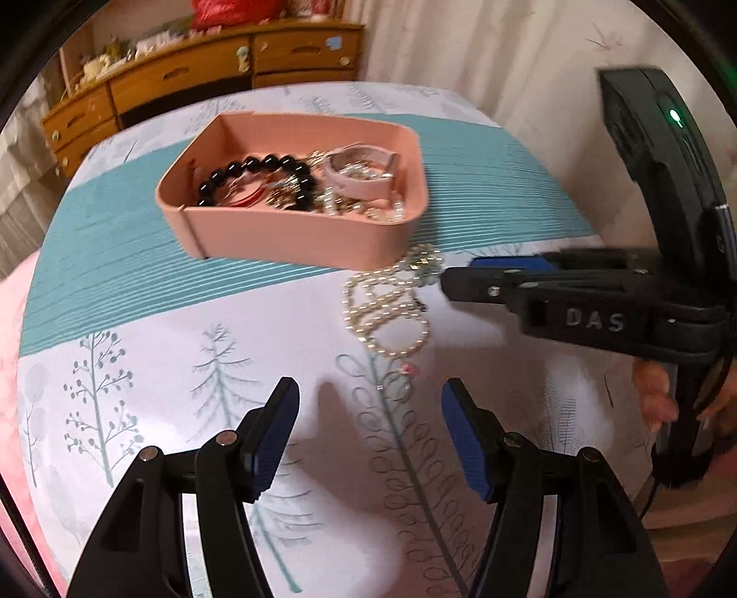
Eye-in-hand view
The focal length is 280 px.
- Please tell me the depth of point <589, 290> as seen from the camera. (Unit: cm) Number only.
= 6.6
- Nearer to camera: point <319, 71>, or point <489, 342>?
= point <489, 342>
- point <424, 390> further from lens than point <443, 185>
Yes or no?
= no
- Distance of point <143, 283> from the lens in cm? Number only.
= 15.6
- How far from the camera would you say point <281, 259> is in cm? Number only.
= 17.5
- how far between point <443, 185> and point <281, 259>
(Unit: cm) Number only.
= 16.9
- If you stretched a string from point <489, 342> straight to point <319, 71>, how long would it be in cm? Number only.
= 98.0
